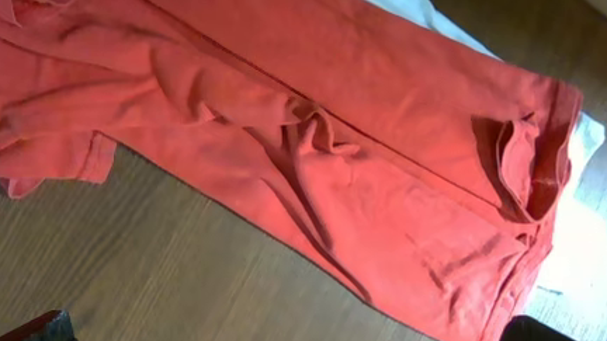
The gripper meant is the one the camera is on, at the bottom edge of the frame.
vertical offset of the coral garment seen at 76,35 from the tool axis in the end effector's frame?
Up: 1.2 in
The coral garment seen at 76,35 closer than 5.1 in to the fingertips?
No
